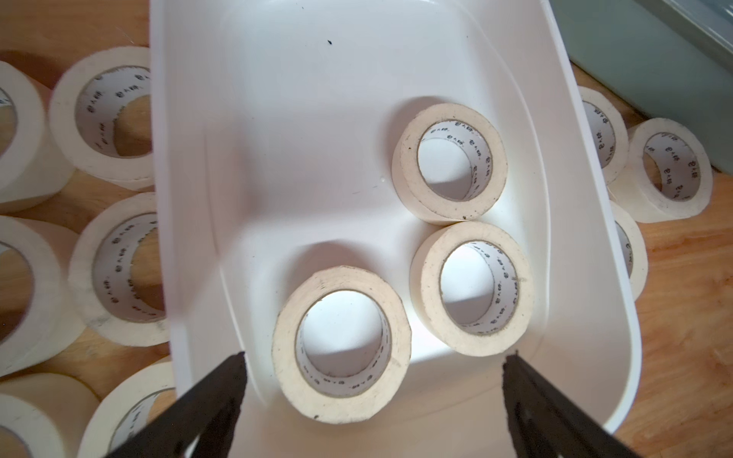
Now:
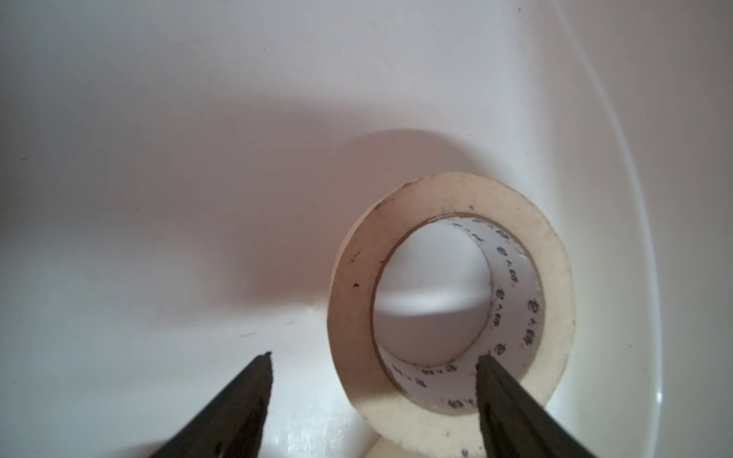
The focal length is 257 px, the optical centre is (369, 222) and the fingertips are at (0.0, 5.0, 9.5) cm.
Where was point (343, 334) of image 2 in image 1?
[405, 167]
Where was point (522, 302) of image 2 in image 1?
[483, 161]
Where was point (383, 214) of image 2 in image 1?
[417, 123]
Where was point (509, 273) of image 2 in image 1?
[476, 153]
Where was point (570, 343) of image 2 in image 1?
[506, 172]
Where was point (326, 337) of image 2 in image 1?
[393, 189]
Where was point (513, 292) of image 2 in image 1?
[480, 161]
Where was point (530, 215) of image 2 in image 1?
[480, 119]
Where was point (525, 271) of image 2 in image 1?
[481, 144]
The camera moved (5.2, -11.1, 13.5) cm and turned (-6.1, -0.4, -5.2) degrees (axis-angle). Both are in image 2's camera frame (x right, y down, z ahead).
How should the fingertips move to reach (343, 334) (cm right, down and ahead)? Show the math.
In image 1: (405, 167)
Lens distortion: small, but non-square pixels can throw off triangulation
Depth by eye ≈ 10.0 cm
Right of the camera ≈ -1.0 cm
Down from the camera ≈ 4.1 cm
Offset = (right, down, depth) - fingertips = (-1.0, 4.1, 10.0) - (0.0, 5.0, 9.5) = (-1.0, -0.9, 0.5) cm
Between the fingers? maybe
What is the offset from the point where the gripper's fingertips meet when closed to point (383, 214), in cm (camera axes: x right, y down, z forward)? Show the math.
In image 1: (417, 123)
Lens distortion: small, but non-square pixels can throw off triangulation
Depth by eye ≈ 10.4 cm
Right of the camera = (x - centre x) * depth / focal length = (383 - 369) * 10.4 / 257 = 0.6 cm
Down from the camera = (y - centre y) * depth / focal length = (214 - 222) * 10.4 / 257 = -0.3 cm
Offset = (right, down, depth) - fingertips = (0.6, -0.3, 10.4) - (0.0, 5.0, 9.5) = (0.6, -5.3, 0.9) cm
Between the fingers? no
